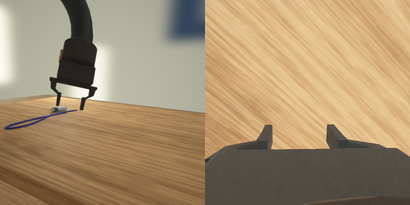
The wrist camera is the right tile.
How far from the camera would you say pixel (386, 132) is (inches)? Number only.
7.9
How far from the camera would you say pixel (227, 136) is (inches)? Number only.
45.4
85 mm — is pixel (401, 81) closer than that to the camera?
no
